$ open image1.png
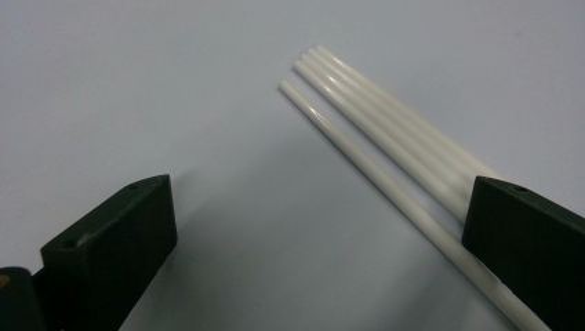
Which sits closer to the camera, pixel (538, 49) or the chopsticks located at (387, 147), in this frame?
The chopsticks located at (387, 147)

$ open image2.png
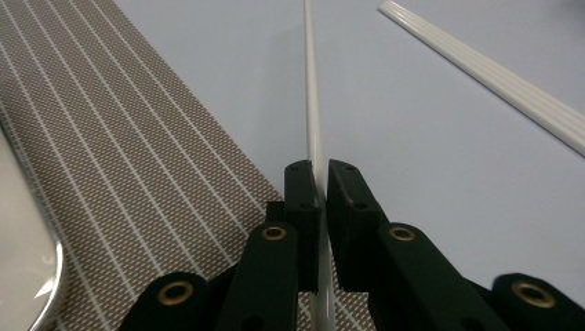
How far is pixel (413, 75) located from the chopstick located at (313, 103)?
107 millimeters

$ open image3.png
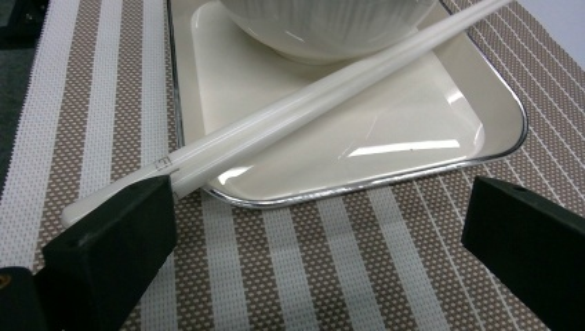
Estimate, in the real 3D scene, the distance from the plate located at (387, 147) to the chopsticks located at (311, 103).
42 millimeters

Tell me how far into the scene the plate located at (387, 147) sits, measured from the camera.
138 millimeters

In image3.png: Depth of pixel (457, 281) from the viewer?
113 millimeters

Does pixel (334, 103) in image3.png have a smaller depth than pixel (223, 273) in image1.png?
No

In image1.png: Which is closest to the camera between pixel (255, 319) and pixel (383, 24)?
Pixel (255, 319)

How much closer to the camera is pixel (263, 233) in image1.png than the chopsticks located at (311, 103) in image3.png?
25 millimeters

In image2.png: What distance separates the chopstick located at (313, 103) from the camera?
136 millimeters

